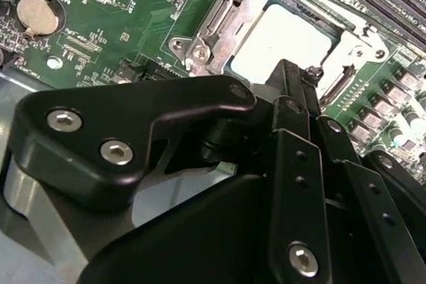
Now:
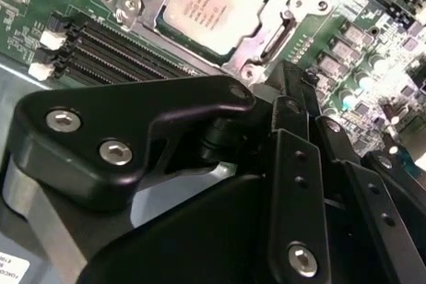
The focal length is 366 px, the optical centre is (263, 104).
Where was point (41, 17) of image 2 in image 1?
[111, 63]
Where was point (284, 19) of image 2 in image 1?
[344, 67]
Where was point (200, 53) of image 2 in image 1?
hidden
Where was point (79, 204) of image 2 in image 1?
on the gripper
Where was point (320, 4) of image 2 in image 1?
[377, 52]
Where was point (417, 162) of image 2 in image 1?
out of view
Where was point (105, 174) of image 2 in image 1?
on the gripper
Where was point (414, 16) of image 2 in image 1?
out of view
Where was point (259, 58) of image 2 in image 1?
hidden
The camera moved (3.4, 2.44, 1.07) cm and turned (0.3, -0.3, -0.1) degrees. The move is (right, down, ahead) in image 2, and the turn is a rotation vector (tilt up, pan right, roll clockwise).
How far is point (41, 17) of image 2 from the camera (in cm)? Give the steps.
Same point in image 1: (111, 63)
Lens distortion: small
With the camera's turn undone = (111, 63) rotated by (-0.3, 0.3, 0.1) degrees = (113, 65)
Parallax in x = 113 - 41 = 72 px
Pixels from centre = 113 - 263 = -150 px
Depth = (focal length · move right - pixels from centre · move ahead) / parallax = (366 · 3.4 - (-150) · 1.07) / 72 = (1244.4 - (-160.5)) / 72 = 1404.9 / 72 = 19.5 cm
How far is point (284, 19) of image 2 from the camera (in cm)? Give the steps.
Same point in image 1: (344, 67)
Lens distortion: small
With the camera's turn undone = (344, 67) rotated by (-0.3, 0.3, 0.1) degrees = (346, 69)
Parallax in x = 346 - 284 = 62 px
Pixels from centre = 346 - 263 = 83 px
Depth = (focal length · move right - pixels from centre · move ahead) / parallax = (366 · 3.4 - 83 · 1.07) / 62 = (1244.4 - 88.81) / 62 = 1155.59 / 62 = 18.6 cm
